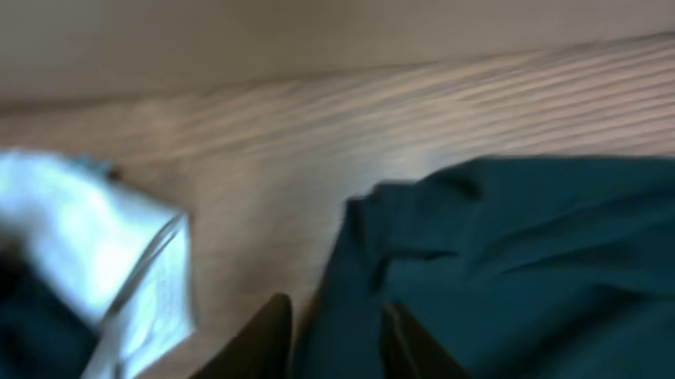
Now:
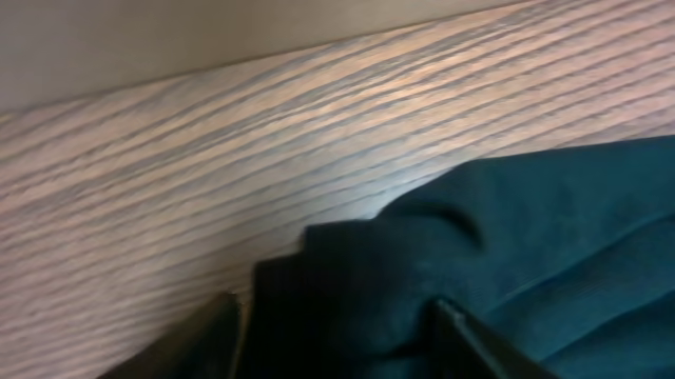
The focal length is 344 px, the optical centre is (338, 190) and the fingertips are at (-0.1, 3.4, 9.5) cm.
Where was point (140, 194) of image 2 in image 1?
[281, 150]
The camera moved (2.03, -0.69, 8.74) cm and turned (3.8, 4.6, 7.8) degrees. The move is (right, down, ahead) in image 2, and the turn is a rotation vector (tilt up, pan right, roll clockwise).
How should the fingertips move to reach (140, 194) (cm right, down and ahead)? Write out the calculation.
Match in image 1: (281, 150)
Lens distortion: small
Corrected for the turn = (281, 150) rotated by (-3.8, -4.6, -7.8) degrees = (249, 183)
Shift in x = 249 - 140 = 109 px
Pixels from centre = 249 - 338 = -89 px
Depth = (focal length · move right - pixels from centre · move ahead) / shift = (344 · 2.03 - (-89) · 8.74) / 109 = (698.32 - (-777.86)) / 109 = 1476.18 / 109 = 13.5 cm
Right of the camera = (x - centre x) · depth / focal length = (140 - 338) · 13.5 / 344 = -7.8 cm
Down from the camera = (y - centre y) · depth / focal length = (194 - 190) · 13.5 / 344 = 0.2 cm
Offset = (right, down, depth) - fingertips = (-7.8, 0.2, 13.5) - (-0.1, 3.4, 9.5) = (-7.7, -3.2, 4.0) cm
Between the fingers? no
